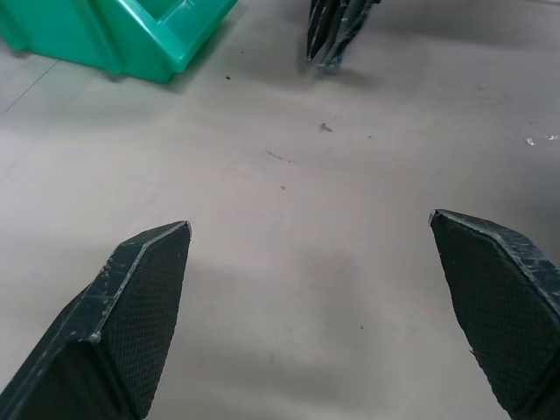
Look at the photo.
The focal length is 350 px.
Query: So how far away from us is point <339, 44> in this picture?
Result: ~214 mm
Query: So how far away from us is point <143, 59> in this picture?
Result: ~207 mm
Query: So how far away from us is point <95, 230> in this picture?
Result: ~167 mm
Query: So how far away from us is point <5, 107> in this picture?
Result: ~224 mm
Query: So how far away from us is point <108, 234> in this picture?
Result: ~166 mm
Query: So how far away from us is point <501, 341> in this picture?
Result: ~69 mm
